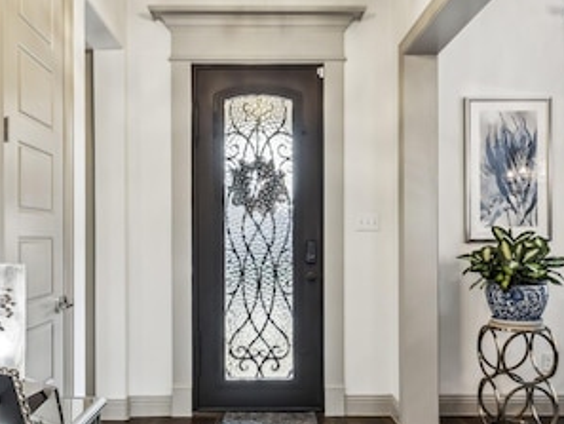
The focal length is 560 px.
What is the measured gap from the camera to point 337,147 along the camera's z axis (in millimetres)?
3885

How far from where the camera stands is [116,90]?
150 inches

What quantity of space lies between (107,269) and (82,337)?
0.88 metres

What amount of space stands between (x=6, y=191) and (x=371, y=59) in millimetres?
2712

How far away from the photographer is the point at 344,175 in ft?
12.8

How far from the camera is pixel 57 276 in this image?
248cm

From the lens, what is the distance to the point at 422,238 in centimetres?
363

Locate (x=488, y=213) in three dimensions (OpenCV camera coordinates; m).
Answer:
(1.45, 0.02, 4.05)

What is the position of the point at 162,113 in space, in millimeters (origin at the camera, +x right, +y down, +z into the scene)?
(-822, -667, 3838)

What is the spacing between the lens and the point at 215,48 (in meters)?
3.86

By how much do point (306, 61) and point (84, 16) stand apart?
1.49 metres

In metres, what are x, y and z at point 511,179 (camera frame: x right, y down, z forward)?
(1.60, -0.22, 4.05)

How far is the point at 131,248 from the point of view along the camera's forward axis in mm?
3811

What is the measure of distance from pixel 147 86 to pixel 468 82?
226 centimetres

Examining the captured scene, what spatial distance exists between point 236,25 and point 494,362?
2.93 metres

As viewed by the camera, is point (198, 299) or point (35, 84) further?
point (198, 299)

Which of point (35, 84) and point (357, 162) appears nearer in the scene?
point (35, 84)

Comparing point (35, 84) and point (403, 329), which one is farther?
point (403, 329)

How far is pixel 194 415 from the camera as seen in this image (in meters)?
3.77

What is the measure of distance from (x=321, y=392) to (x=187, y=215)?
1535 millimetres

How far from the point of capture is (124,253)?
3.77 meters
